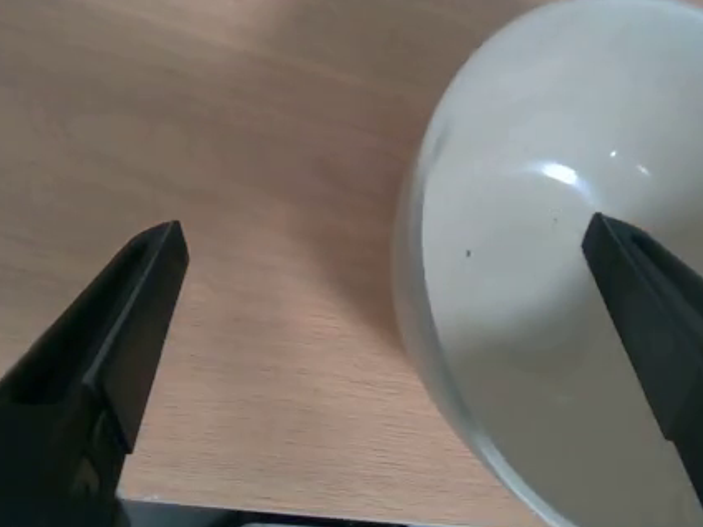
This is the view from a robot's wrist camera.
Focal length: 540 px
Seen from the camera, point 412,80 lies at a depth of 6.1 in.
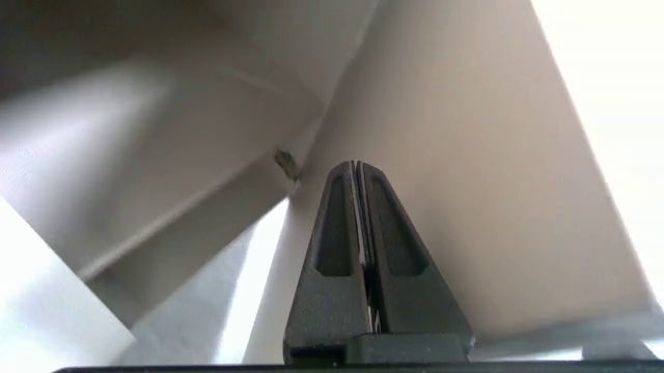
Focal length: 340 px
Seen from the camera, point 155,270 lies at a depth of 22.6 in.
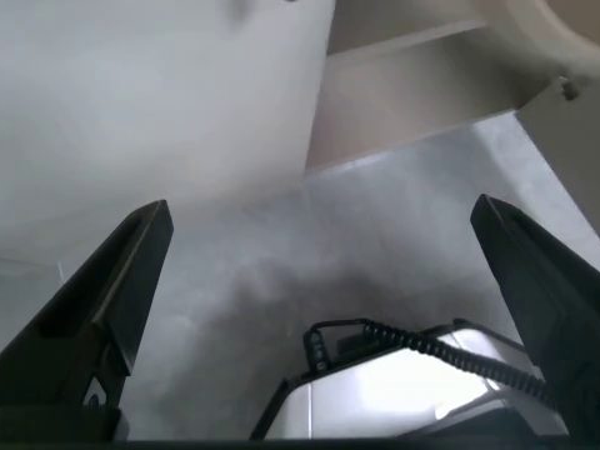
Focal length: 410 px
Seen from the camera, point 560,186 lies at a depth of 30.1 in.
